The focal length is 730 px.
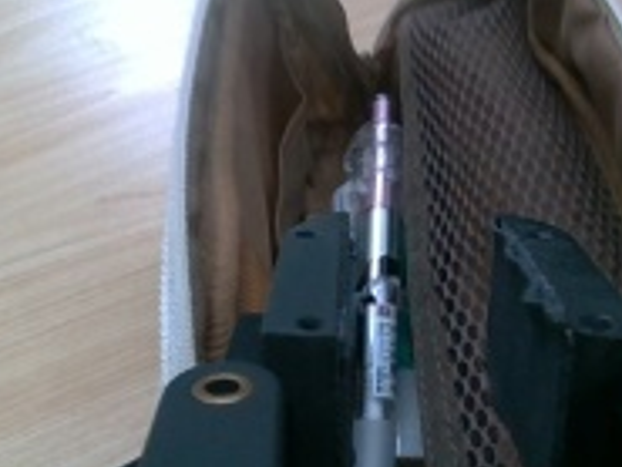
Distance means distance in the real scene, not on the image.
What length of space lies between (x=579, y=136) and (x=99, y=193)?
0.178 meters

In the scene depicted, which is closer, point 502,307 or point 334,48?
point 502,307

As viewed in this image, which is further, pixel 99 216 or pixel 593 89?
pixel 99 216

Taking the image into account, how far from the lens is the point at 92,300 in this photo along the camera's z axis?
24.6cm

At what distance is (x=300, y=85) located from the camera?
0.246 metres

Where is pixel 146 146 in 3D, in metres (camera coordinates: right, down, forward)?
(-0.064, -0.034, 0.292)

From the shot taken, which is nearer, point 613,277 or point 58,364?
point 613,277

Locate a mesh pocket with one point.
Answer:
(512, 136)

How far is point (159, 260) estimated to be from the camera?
0.839 ft

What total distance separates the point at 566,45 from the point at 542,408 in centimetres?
11.4

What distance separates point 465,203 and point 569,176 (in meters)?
0.025

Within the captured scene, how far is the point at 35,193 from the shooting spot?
0.279 metres

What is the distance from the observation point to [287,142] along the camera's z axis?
21.2cm

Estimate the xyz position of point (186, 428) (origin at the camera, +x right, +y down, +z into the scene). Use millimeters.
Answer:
(-12, 18, 69)

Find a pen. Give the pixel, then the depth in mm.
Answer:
(378, 209), 194 mm

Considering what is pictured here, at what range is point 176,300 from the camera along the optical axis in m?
0.109

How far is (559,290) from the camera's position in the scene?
8.6cm

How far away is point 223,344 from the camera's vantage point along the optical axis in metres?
0.109

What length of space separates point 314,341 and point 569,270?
0.115 ft
